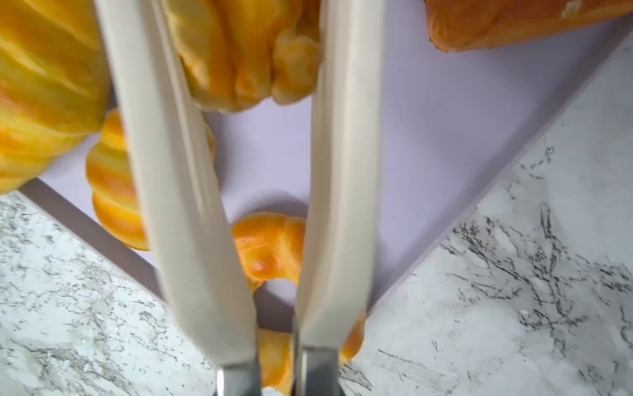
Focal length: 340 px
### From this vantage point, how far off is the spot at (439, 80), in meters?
It's about 0.189 m away.

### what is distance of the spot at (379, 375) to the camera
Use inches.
9.4 in.

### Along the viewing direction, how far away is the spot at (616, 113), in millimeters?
195 mm, roughly.

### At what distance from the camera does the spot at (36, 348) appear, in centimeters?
That's 24.2 cm.

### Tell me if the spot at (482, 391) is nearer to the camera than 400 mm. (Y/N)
Y

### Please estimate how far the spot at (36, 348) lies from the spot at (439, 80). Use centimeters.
Around 33.3 cm, point to point.

